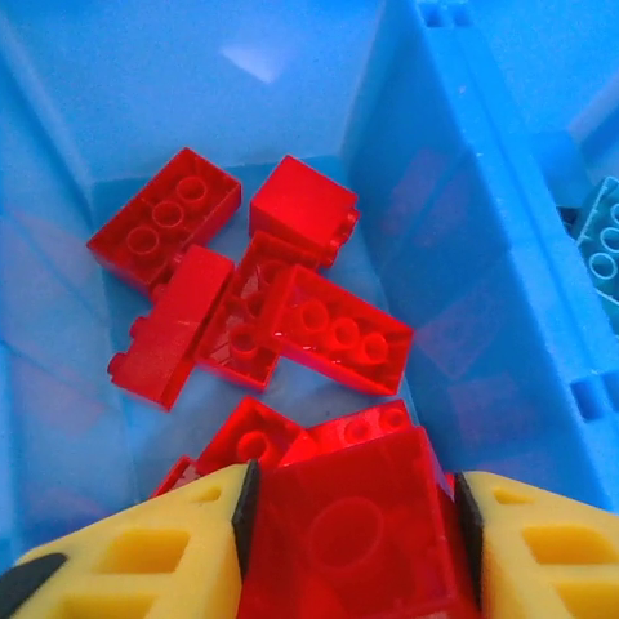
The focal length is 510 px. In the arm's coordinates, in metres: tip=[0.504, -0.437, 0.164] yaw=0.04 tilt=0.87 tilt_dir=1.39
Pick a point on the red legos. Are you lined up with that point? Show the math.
Red legos: at (330, 329)
Going straight down, the gripper lands at: (363, 497)
Gap right in the image ≈ 0.011 m (measured in the arm's xy plane; from this camera angle, the point appears left of the landing spot)
Gap up in the image ≈ 0.068 m
Image right, in the arm's axes = (cos(yaw), sin(yaw)) = (cos(0.04), sin(0.04)) = (0.999, 0.040)
Image up, in the arm's axes = (-sin(yaw), cos(yaw)) = (-0.040, 0.999)
Move = gap right × image right + gap up × image up = 0.011 × (0.999, 0.040) + 0.068 × (-0.040, 0.999) = (0.008, 0.068) m
Target = tip + move = (0.504, -0.437) + (0.008, 0.068) = (0.512, -0.369) m
Distance to move = √(0.008² + 0.068²) = 0.068 m
Lined up (within 0.02 m)? 0.068 ≥ 0.02, so no
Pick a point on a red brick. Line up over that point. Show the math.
Red brick: at (352, 537)
Going straight down, the gripper lands at: (363, 497)
Gap right in the image ≈ -0.005 m
Gap up in the image ≈ -0.007 m
Image right, in the arm's axes = (cos(yaw), sin(yaw)) = (cos(0.04), sin(0.04)) = (0.999, 0.040)
Image up, in the arm's axes = (-sin(yaw), cos(yaw)) = (-0.040, 0.999)
Move = gap right × image right + gap up × image up = -0.005 × (0.999, 0.040) + (-0.007) × (-0.040, 0.999) = (-0.005, -0.007) m
Target = tip + move = (0.504, -0.437) + (-0.005, -0.007) = (0.499, -0.444) m
Distance to move = √((-0.005)² + (-0.007)²) = 0.009 m
Lined up before the move (within 0.02 m)? 0.009 < 0.02, so yes
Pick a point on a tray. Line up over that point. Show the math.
Tray: at (446, 232)
Going straight down, the gripper lands at: (363, 497)
Gap right in the image ≈ 0.045 m
Gap up in the image ≈ 0.090 m
Image right, in the arm's axes = (cos(yaw), sin(yaw)) = (cos(0.04), sin(0.04)) = (0.999, 0.040)
Image up, in the arm's axes = (-sin(yaw), cos(yaw)) = (-0.040, 0.999)
Move = gap right × image right + gap up × image up = 0.045 × (0.999, 0.040) + 0.090 × (-0.040, 0.999) = (0.041, 0.092) m
Target = tip + move = (0.504, -0.437) + (0.041, 0.092) = (0.545, -0.345) m
Distance to move = √(0.041² + 0.092²) = 0.101 m
Lined up before the move (within 0.02 m)? 0.101 ≥ 0.02, so no
